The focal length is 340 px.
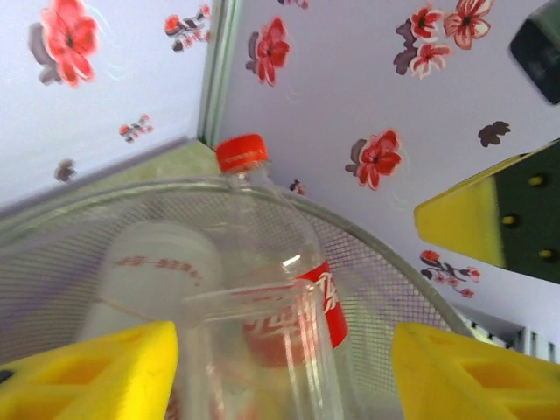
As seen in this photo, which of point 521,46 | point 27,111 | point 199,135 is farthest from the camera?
point 199,135

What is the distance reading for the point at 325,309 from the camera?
0.187 metres

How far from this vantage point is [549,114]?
45.1 centimetres

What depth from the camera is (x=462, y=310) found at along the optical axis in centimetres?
63.5

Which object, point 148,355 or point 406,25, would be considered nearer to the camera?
point 148,355

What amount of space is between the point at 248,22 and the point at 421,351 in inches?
26.37

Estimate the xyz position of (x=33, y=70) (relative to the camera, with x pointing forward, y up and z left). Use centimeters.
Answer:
(42.7, 17.5, 30.9)

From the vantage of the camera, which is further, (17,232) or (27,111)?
(27,111)

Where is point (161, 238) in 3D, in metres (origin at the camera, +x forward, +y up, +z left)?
(0.189, -0.016, 0.065)

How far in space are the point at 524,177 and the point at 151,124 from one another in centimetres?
63.3

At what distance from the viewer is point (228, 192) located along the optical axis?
208 millimetres

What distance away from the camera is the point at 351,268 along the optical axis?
228 millimetres

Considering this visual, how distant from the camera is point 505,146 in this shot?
493 mm

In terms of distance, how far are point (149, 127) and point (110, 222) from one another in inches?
19.93

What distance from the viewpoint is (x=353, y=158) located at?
632 millimetres

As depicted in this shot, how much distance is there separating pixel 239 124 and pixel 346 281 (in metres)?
0.578

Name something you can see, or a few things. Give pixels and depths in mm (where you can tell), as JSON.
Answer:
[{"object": "white-labelled bottle", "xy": [158, 272], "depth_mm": 171}, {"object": "clear bottle", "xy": [255, 351]}]

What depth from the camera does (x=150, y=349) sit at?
0.250 ft
